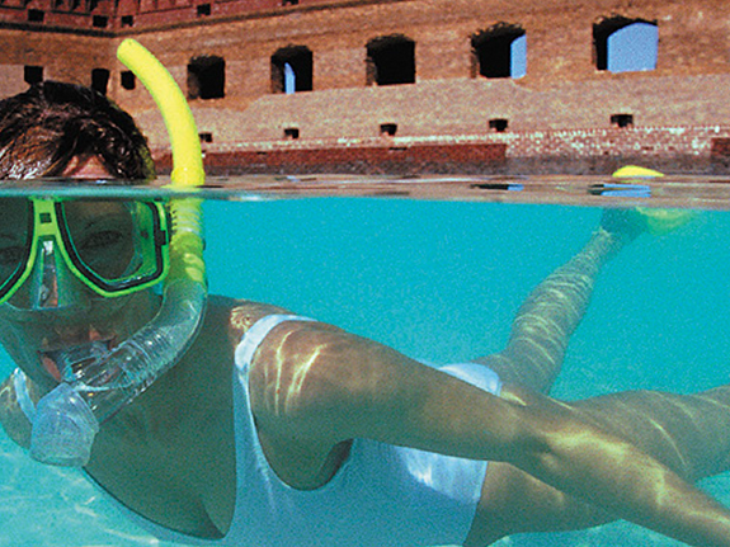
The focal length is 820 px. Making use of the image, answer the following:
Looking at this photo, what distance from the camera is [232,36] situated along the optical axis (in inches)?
967

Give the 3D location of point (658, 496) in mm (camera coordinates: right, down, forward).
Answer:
(805, 622, 2400)

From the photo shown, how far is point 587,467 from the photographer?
95.0 inches

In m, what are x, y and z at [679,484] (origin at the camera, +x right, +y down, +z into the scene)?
(0.87, 0.59, 2.42)

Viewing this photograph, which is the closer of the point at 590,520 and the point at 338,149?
the point at 590,520

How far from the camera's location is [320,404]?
220cm

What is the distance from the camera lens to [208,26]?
24893 mm

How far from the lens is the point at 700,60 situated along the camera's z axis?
2058cm

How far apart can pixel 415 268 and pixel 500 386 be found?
24.9 m

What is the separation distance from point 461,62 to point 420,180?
14.9 meters

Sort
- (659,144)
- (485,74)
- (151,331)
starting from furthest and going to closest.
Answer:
(485,74)
(659,144)
(151,331)

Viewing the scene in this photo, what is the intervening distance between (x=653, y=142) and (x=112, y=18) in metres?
18.6

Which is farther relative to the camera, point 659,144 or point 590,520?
point 659,144

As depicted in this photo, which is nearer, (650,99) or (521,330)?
(521,330)

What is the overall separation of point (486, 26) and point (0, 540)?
1914 cm

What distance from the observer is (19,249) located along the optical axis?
249 centimetres

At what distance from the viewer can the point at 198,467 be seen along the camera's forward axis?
2.83m

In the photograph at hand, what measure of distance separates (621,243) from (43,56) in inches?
887

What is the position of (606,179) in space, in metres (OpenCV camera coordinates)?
(2.11, -0.83, 7.63)

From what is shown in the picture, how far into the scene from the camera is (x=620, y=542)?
6.66 m

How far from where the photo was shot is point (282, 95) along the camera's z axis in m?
23.8

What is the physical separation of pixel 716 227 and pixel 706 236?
6.08 feet

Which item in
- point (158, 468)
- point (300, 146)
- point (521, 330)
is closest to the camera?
point (158, 468)
